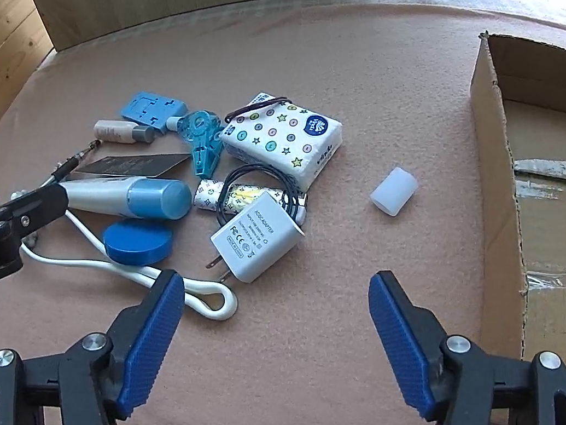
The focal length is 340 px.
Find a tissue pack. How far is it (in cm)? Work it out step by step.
Pixel: (281, 138)
Edges: (239, 116), (328, 160)
Apparent span = sqrt((328 - 239)^2 + (160 - 116)^2) = 99 px
Real span: about 7.4 cm
Depth = focal length * real span / apparent span = 340 * 7.4 / 99 = 25.4 cm
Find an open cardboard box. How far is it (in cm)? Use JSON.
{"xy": [496, 158], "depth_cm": 17.2}
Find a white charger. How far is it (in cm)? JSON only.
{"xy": [256, 244], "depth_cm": 19.7}
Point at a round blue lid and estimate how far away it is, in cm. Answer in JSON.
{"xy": [138, 242], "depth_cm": 21.4}
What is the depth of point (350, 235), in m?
0.21
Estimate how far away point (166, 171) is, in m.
0.27
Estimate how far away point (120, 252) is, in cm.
20.4
